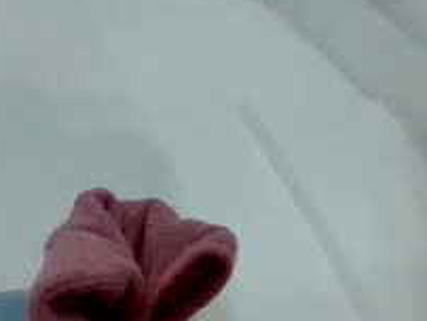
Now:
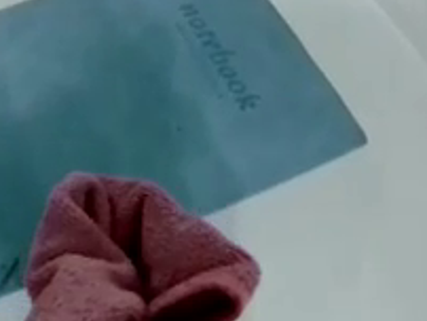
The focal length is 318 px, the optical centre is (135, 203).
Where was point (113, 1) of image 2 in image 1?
out of view
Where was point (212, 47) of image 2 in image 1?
out of view
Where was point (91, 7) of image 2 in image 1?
out of view
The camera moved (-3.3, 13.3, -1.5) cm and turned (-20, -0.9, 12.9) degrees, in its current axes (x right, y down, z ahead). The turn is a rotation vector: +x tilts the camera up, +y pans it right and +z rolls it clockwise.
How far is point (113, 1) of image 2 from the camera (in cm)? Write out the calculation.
Same point in image 1: out of view, so can't triangulate
Depth ≈ 16.2 cm
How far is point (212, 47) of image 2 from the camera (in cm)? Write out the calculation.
Same point in image 1: out of view, so can't triangulate
Depth ≈ 15.6 cm
